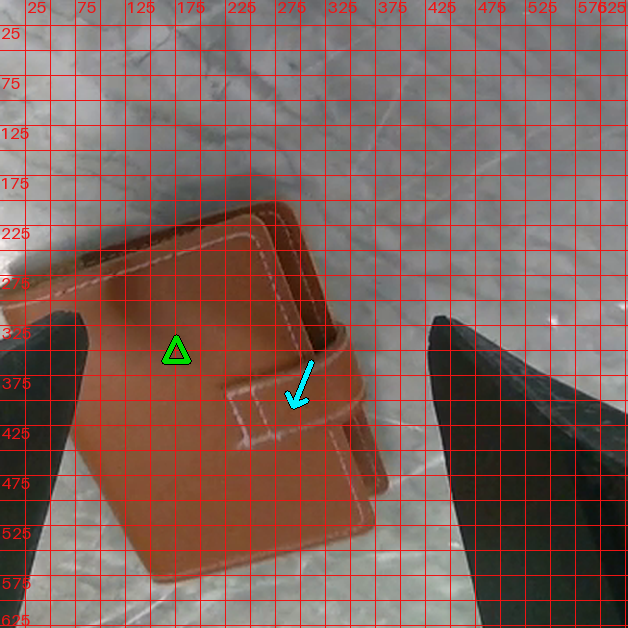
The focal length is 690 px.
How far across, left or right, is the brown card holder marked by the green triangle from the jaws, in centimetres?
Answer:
Best guess: 2.8 centimeters left.
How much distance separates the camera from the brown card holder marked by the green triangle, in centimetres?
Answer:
It's about 17.4 centimeters away.
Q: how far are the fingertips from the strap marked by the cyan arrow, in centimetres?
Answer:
3.9 centimeters.
